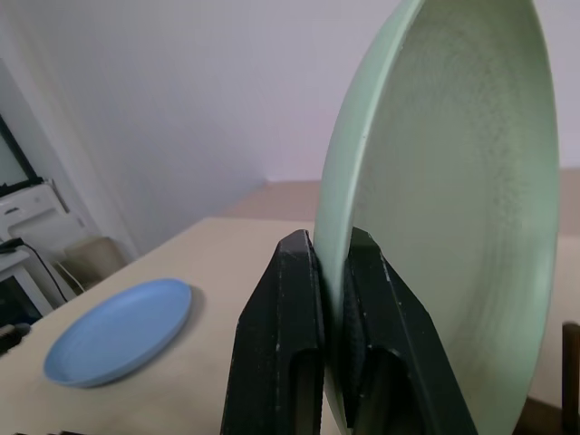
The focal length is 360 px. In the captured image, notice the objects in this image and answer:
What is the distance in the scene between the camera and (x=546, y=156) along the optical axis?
0.597 ft

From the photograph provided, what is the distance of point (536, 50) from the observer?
14.7 cm

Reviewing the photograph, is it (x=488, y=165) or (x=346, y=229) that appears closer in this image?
(x=346, y=229)

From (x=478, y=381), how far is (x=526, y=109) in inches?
5.19

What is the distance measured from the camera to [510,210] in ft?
0.623

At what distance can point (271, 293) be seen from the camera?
0.067 m

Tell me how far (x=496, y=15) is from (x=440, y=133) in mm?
45

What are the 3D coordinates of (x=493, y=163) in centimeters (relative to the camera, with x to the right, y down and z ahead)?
(10.5, -2.7, 17.9)

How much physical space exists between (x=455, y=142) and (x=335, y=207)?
10.8cm

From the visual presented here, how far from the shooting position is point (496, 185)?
184 mm

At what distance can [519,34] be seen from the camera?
0.140 m

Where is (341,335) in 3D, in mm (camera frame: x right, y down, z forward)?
(11, 23, 68)

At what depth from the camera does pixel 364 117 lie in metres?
0.070

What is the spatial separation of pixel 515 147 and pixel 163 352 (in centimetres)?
40.5

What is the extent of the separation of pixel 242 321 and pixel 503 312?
175 mm

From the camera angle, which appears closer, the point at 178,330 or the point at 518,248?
the point at 518,248

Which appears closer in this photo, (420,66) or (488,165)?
(420,66)

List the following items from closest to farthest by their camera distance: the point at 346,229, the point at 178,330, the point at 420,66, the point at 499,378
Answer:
the point at 346,229, the point at 420,66, the point at 499,378, the point at 178,330

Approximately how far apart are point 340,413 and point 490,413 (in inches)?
5.01

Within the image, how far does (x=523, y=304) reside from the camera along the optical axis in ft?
0.610

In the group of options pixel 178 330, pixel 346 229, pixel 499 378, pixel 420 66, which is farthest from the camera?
pixel 178 330

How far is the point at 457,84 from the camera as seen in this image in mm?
141

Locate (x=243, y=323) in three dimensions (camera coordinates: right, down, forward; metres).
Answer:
(-0.007, 0.019, 0.063)
